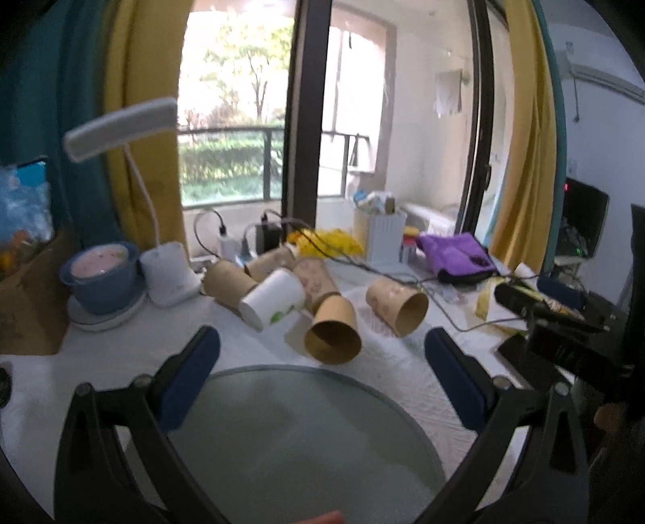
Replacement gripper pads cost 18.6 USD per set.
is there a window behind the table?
Yes, there is.
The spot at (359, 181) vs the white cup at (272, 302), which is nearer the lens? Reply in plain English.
The white cup at (272, 302).
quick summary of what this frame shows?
Two dark gripper jaws reach over a cluttered white table with several paper cups, a lamp and a blue pot, in front of a window with yellow and teal curtains.
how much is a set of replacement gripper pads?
A set costs 18.6 USD.
